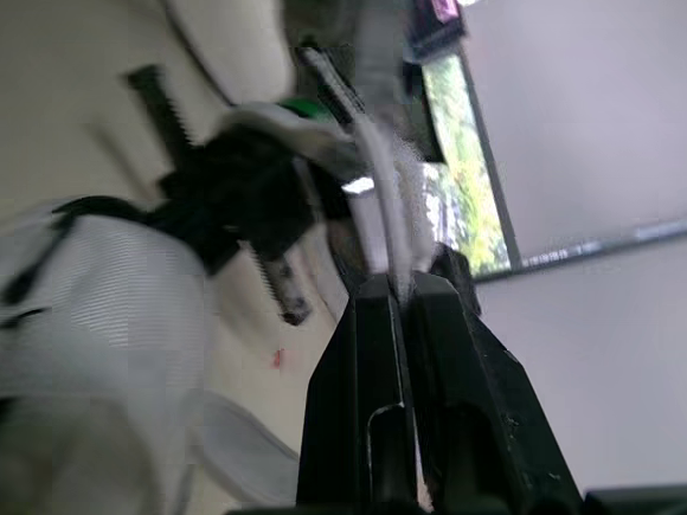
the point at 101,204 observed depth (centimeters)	14
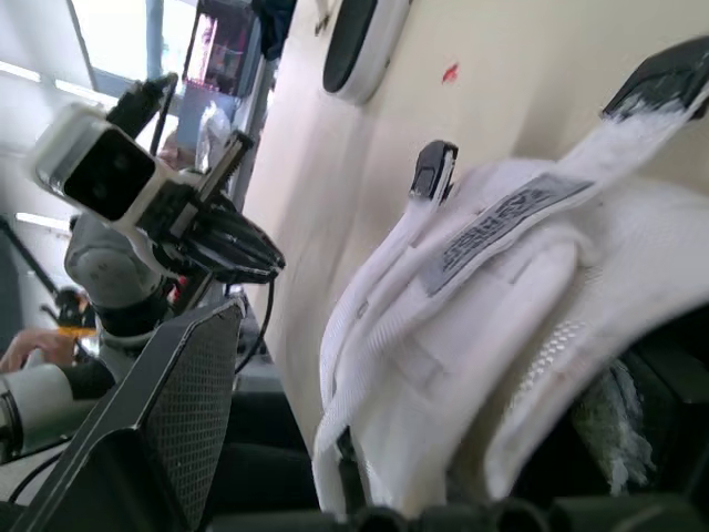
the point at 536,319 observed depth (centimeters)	7
